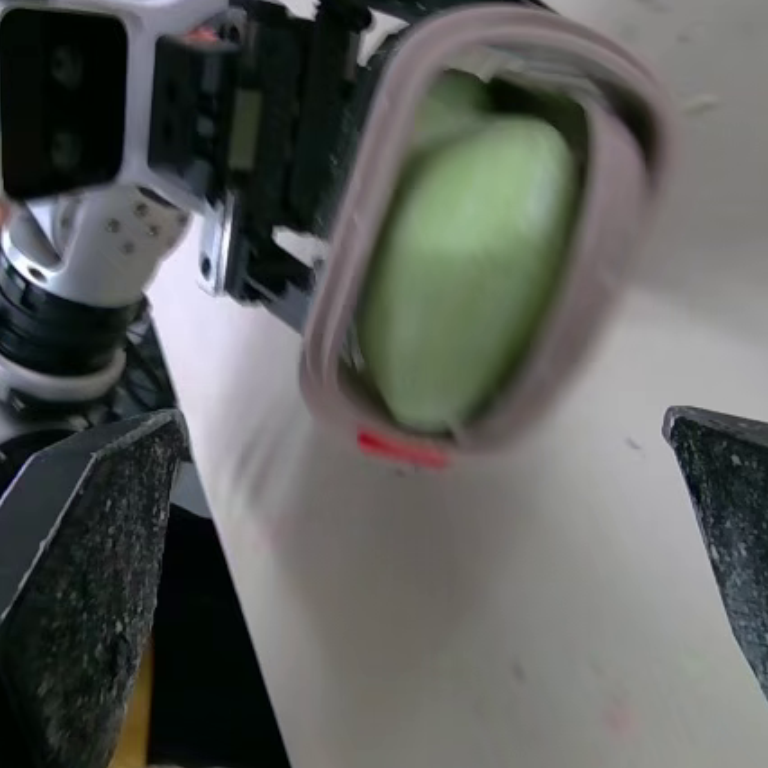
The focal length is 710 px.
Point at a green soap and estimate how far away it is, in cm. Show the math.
Location: (458, 291)
Endpoints: (414, 427), (513, 116)
Apparent size = sqrt((513 - 414)^2 + (427 - 116)^2) = 326 px
Physical size: about 4.8 cm
Depth = focal length * physical size / apparent size = 710 * 4.8 / 326 = 10.5 cm
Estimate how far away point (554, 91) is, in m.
0.104
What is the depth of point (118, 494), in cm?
7.7
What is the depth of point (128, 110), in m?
0.171
